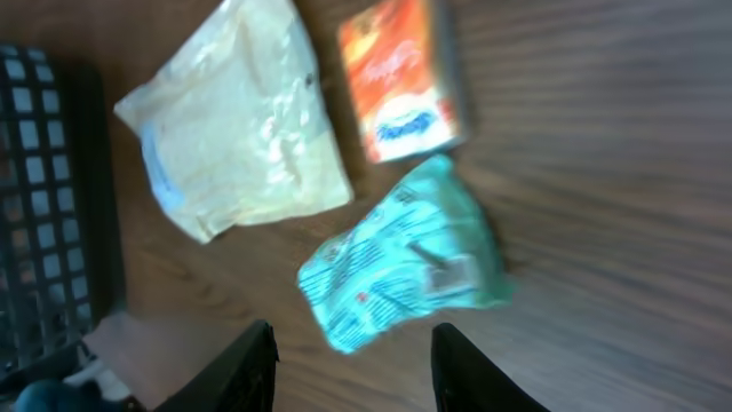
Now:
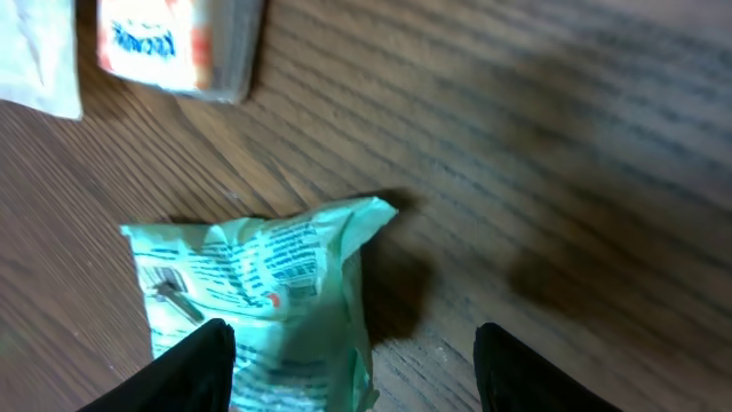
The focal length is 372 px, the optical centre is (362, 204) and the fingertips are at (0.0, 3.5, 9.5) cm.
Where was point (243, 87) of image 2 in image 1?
[468, 128]
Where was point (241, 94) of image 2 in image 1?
[468, 133]
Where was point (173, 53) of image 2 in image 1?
[428, 123]
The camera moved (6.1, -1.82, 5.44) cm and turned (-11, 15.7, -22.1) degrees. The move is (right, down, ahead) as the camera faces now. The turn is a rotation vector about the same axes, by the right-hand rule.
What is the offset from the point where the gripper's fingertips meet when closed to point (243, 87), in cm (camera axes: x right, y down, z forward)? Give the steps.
In image 1: (468, 128)
Lens distortion: small
Corrected for the turn = (468, 128) rotated by (11, -15.7, 22.1) degrees = (402, 84)
Disparity in x = 402 - 243 = 159 px
Pixels from centre = 402 - 362 = 40 px
Depth = (focal length · move right - pixels from centre · move ahead) / disparity = (372 · 6.1 - 40 · 5.44) / 159 = (2269.2 - 217.6) / 159 = 2051.6 / 159 = 12.9 cm
Right of the camera = (x - centre x) · depth / focal length = (243 - 362) · 12.9 / 372 = -4.1 cm
Down from the camera = (y - centre y) · depth / focal length = (87 - 204) · 12.9 / 372 = -4.1 cm
Offset = (right, down, depth) - fingertips = (-4.1, -4.1, 12.9) - (0.0, 3.5, 9.5) = (-4.1, -7.6, 3.4) cm
Between the fingers? no
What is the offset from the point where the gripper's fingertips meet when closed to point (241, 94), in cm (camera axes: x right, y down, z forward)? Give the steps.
In image 1: (468, 133)
Lens distortion: small
Corrected for the turn = (468, 133) rotated by (11, -15.7, 22.1) degrees = (400, 89)
Disparity in x = 400 - 241 = 159 px
Pixels from centre = 400 - 362 = 38 px
Depth = (focal length · move right - pixels from centre · move ahead) / disparity = (372 · 6.1 - 38 · 5.44) / 159 = (2269.2 - 206.72) / 159 = 2062.48 / 159 = 13.0 cm
Right of the camera = (x - centre x) · depth / focal length = (241 - 362) · 13.0 / 372 = -4.2 cm
Down from the camera = (y - centre y) · depth / focal length = (94 - 204) · 13.0 / 372 = -3.8 cm
Offset = (right, down, depth) - fingertips = (-4.2, -3.8, 13.0) - (0.0, 3.5, 9.5) = (-4.2, -7.3, 3.5) cm
Between the fingers? no
